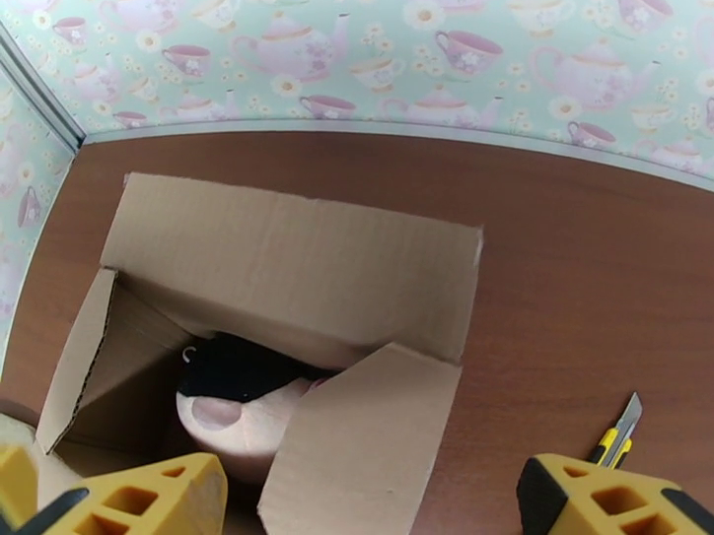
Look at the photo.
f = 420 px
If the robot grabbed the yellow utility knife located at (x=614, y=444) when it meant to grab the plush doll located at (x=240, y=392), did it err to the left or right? right
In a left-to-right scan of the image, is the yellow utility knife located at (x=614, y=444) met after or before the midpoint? after
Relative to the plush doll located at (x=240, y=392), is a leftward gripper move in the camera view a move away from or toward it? toward
